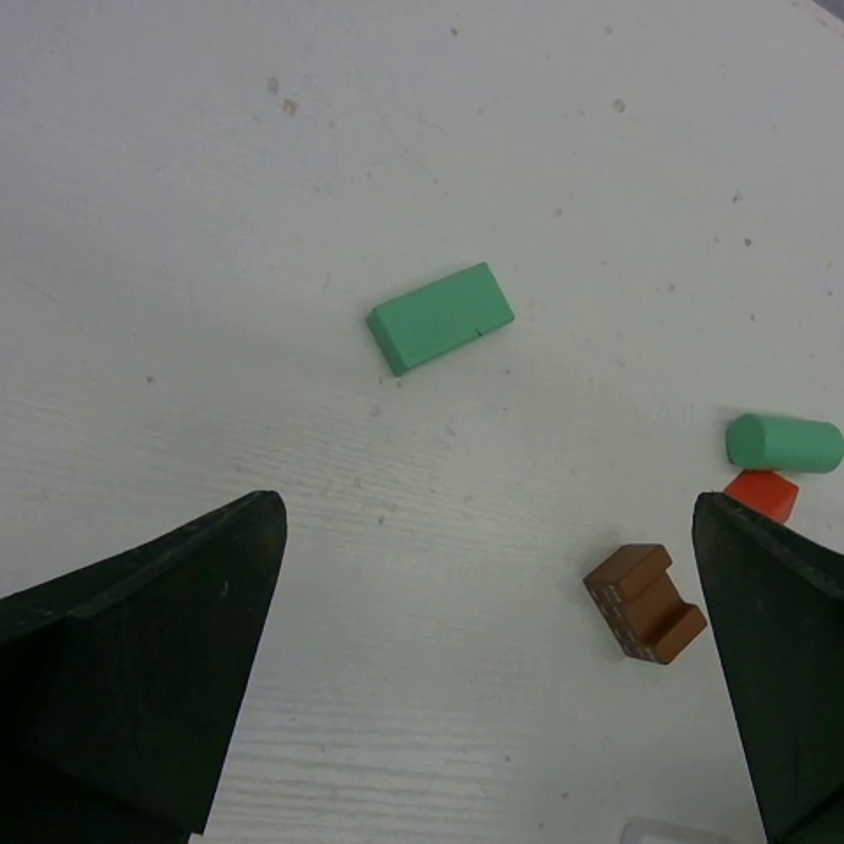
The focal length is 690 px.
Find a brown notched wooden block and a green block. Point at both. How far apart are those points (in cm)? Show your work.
Brown notched wooden block: pixel (647, 616), depth ≈ 30.4 cm
Green block: pixel (417, 326), depth ≈ 29.0 cm
Gap across the image ≈ 16.1 cm
Depth gap = 30.4 − 29.0 = 1.4 cm
Total distance = √(gap across the image² + depth gap²) = √(16.1² + 1.4²) = 16.2 cm
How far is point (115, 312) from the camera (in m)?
0.253
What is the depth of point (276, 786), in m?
0.250
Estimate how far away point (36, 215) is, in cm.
24.6
